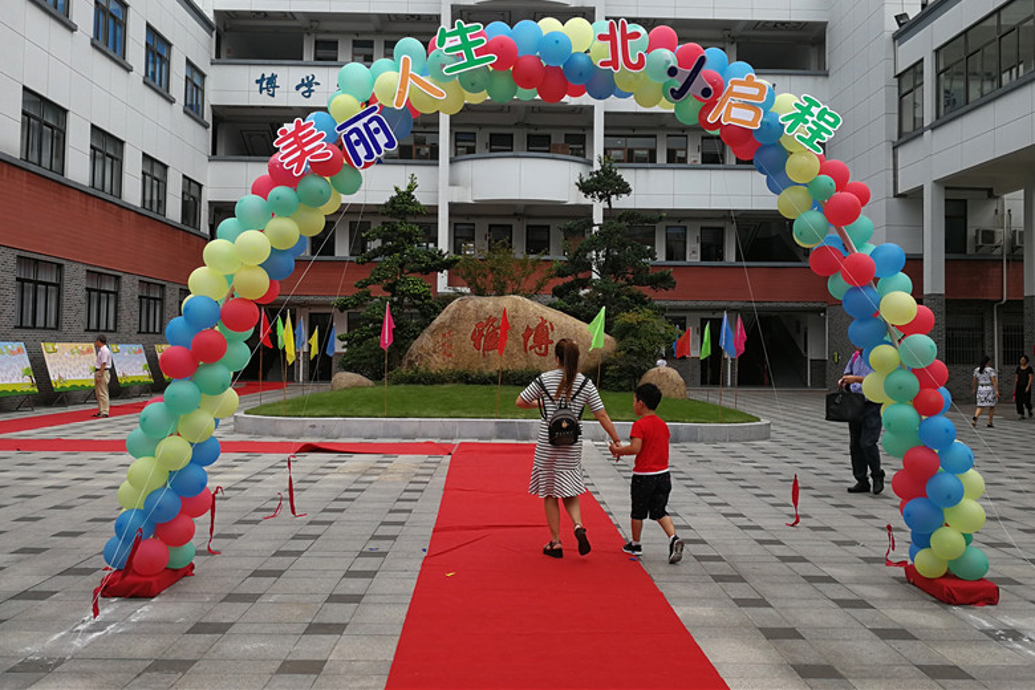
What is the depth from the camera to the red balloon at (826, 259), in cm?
746.5
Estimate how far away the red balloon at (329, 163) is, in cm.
727.3
